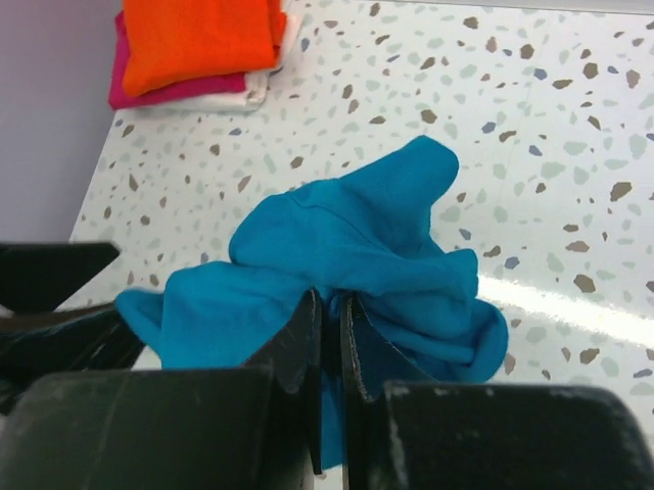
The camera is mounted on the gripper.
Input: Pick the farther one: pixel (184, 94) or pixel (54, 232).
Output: pixel (54, 232)
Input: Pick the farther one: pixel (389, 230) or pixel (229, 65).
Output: pixel (229, 65)
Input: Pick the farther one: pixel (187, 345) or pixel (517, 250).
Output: pixel (517, 250)
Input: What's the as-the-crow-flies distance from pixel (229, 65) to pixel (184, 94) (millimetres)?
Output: 86
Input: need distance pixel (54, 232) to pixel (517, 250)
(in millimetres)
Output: 671
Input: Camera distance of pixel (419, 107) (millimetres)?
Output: 486
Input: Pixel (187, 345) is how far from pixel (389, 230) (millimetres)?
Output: 90
